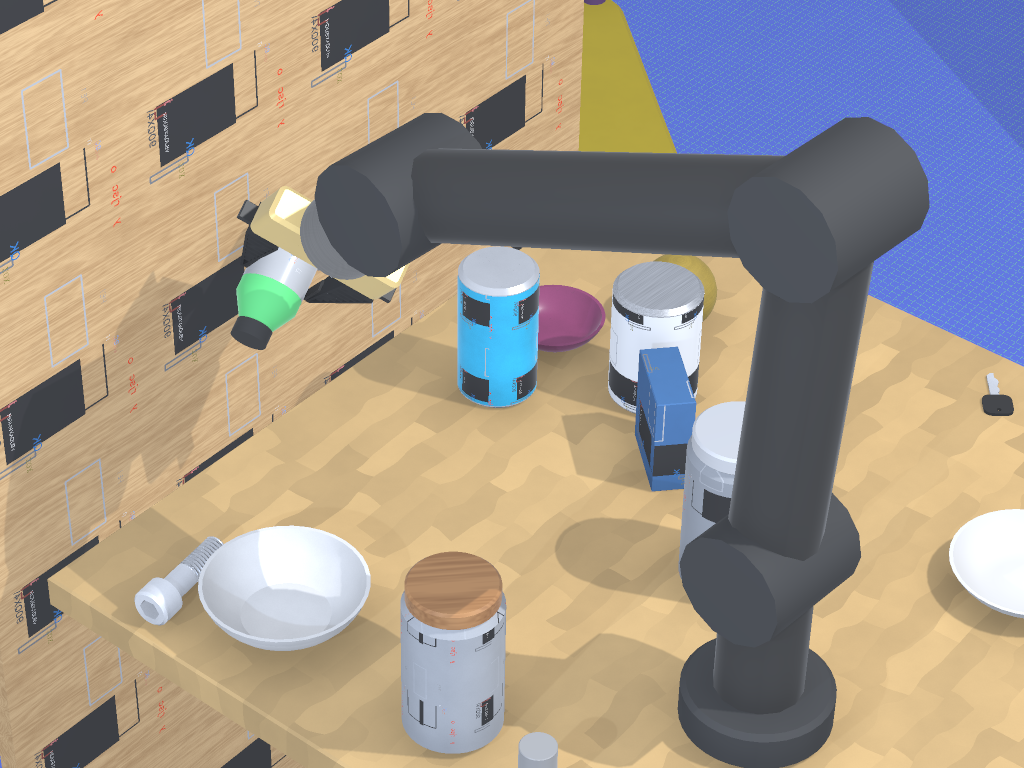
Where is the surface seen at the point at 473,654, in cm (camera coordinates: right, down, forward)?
(-2.7, 18.6, 189.7)

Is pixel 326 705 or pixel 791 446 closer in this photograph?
pixel 791 446

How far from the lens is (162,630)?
205.6cm

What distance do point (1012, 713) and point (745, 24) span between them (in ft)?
7.003

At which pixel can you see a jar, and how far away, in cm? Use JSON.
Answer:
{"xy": [453, 652], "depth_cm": 189.2}

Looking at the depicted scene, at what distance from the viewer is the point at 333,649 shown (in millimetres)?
2043

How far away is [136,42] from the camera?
2.015 metres

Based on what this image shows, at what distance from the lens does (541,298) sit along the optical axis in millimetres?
2366

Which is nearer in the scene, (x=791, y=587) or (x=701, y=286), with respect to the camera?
(x=791, y=587)

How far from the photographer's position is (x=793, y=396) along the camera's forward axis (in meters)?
1.762

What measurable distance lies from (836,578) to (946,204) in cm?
182.3

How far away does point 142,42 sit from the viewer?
6.627 ft

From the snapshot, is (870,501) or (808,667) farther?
(870,501)

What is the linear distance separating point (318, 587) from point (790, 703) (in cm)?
37.7

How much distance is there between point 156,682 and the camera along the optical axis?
238.0 cm

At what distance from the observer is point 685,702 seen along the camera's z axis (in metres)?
1.961

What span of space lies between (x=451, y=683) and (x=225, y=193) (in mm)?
481

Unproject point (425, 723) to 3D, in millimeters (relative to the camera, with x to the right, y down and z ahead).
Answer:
(-61, 239, 1942)
